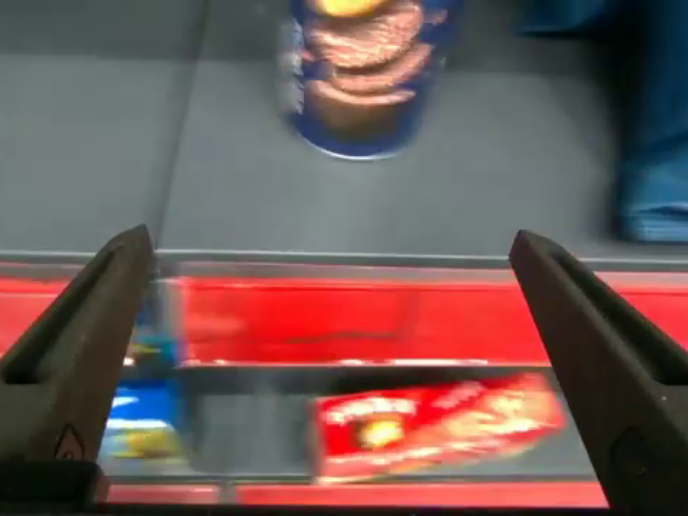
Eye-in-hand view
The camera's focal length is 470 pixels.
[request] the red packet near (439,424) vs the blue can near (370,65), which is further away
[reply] The red packet
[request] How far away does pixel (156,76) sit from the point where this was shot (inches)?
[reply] 9.5 in
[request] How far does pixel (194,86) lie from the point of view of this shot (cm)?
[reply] 24.0 cm
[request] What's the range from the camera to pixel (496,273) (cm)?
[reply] 19.4 cm
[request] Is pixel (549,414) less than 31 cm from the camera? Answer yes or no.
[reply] No
